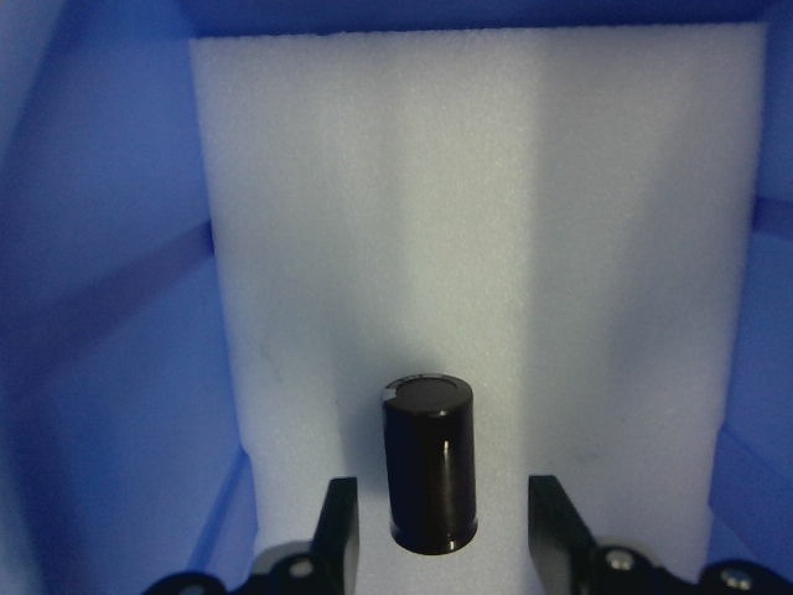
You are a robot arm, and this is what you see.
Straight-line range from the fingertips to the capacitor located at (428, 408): 3.5 cm.
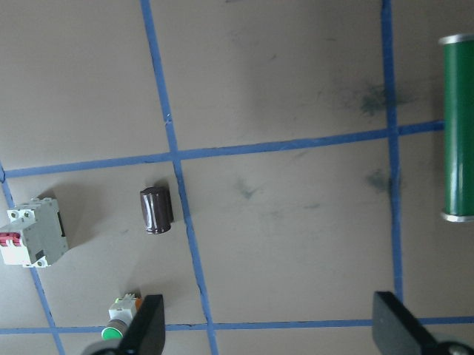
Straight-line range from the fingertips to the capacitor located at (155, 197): 25.9 cm.
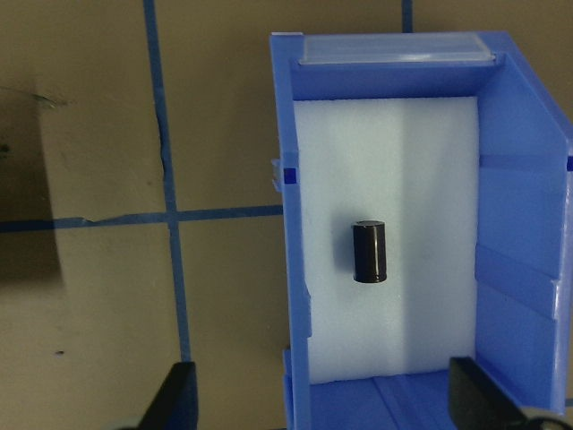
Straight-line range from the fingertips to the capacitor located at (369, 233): 22.8 cm.
